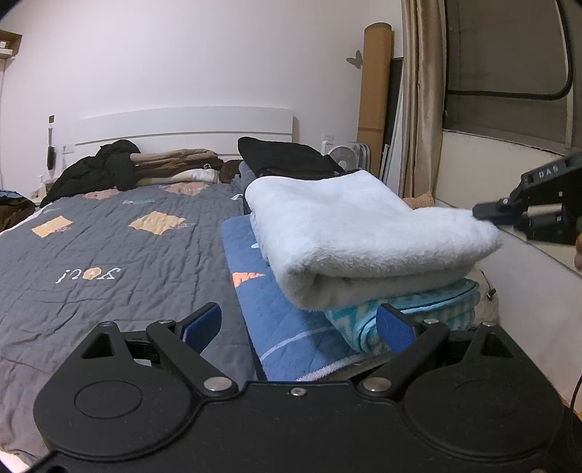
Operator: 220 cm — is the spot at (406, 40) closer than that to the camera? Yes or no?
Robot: yes
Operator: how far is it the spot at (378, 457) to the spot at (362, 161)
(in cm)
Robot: ~193.2 cm
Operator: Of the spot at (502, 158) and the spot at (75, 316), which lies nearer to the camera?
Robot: Should be the spot at (75, 316).
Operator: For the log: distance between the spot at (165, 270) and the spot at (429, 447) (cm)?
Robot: Straight line: 70.8 cm.
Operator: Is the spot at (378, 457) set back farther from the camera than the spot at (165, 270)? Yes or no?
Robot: no
